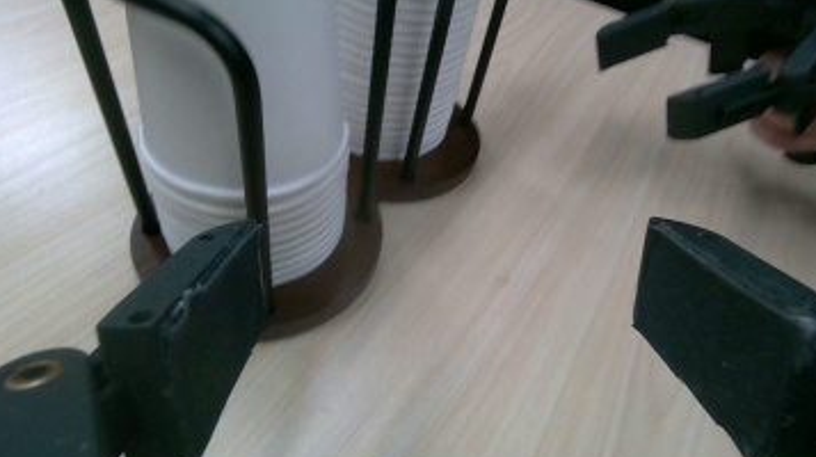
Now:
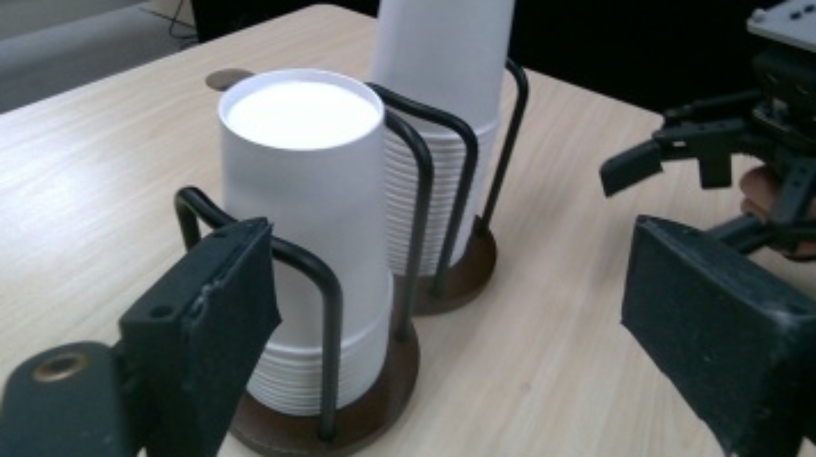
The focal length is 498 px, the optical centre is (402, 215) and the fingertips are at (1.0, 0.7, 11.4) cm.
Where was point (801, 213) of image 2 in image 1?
out of view
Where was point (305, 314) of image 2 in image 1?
[220, 131]
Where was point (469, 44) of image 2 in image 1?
out of view
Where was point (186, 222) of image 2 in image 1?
[72, 3]
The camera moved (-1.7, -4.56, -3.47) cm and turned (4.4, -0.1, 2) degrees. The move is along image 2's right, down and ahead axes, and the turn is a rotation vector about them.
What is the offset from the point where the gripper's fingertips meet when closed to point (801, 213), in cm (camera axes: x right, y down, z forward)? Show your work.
Match in image 1: out of view, so can't triangulate
Depth by eye ≈ 23.1 cm
Right of the camera ≈ 18.7 cm
Down from the camera ≈ -0.1 cm
From the fingertips = (right, down, depth) − fingertips = (18.7, -0.1, 23.1) − (1.0, 0.7, 11.4) = (17.7, -0.8, 11.7) cm
Would the fingertips close on that exact spot? no
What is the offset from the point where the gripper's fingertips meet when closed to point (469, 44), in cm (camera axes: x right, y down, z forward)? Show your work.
Match in image 1: out of view, so can't triangulate
Depth by eye ≈ 21.4 cm
Right of the camera = (x − centre x) × depth ÷ focal length = (469 − 402) × 21.4 ÷ 498 = 2.9 cm
Down from the camera = (y − centre y) × depth ÷ focal length = (44 − 215) × 21.4 ÷ 498 = -7.3 cm
From the fingertips = (right, down, depth) − fingertips = (2.9, -7.3, 21.4) − (1.0, 0.7, 11.4) = (1.9, -8.0, 10.0) cm
Would the fingertips close on that exact spot? no
